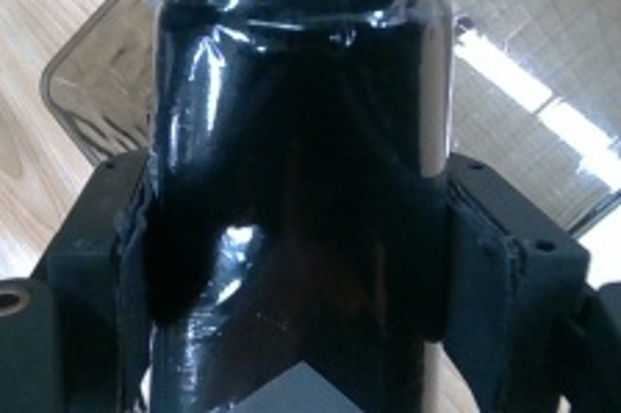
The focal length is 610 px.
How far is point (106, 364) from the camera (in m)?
0.073
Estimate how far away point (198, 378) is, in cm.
7.8
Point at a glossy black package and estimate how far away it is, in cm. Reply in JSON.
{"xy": [306, 18], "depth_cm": 7.2}
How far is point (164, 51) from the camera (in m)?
0.078
